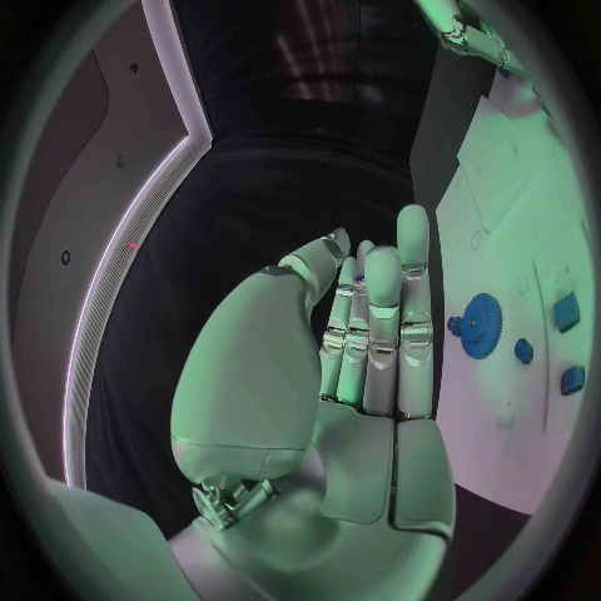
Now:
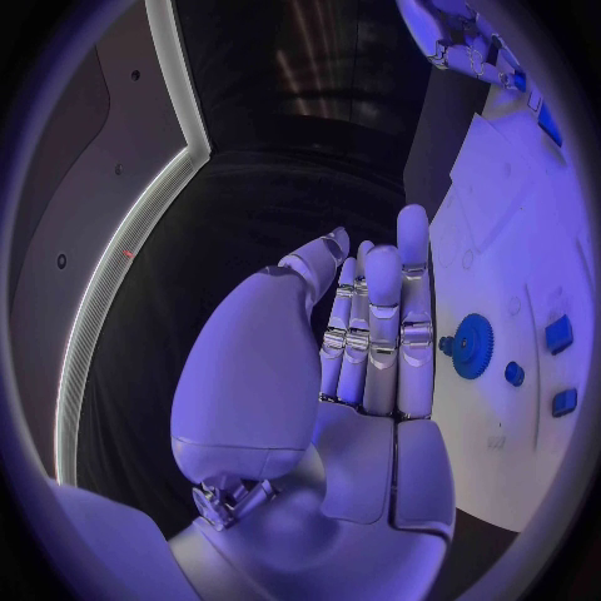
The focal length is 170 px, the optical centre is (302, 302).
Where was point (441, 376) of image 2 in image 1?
[449, 357]
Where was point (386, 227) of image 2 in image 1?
[392, 211]
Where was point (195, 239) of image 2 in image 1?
[200, 227]
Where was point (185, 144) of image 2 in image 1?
[187, 133]
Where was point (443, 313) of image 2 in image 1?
[452, 294]
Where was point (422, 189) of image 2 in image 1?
[429, 171]
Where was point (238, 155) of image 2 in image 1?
[240, 142]
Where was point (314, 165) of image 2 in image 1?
[318, 150]
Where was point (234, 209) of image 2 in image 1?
[238, 196]
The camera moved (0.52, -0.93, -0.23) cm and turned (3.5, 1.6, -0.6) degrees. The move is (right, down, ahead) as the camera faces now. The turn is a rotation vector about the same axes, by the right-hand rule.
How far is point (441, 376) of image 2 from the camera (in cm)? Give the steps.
Same point in image 1: (449, 357)
Lens distortion: too large to triangulate
Depth ≈ 20.3 cm
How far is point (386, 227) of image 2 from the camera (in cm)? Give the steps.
Same point in image 1: (392, 211)
Lens distortion: too large to triangulate
Depth ≈ 68.1 cm
